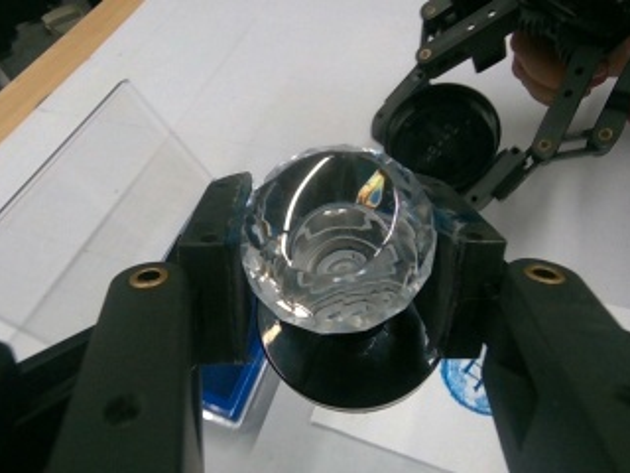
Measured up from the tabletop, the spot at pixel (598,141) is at 85 mm.
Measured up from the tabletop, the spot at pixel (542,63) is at 83 mm.
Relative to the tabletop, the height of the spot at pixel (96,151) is 77 mm.
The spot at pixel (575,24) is 112 mm above the tabletop.
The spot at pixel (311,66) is 0 mm above the tabletop.
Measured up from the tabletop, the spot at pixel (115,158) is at 66 mm.
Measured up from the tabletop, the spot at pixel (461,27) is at 104 mm.
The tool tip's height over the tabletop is 138 mm.
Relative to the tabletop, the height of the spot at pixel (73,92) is 0 mm.
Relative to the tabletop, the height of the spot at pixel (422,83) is 86 mm.
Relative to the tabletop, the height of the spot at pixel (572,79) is 99 mm.
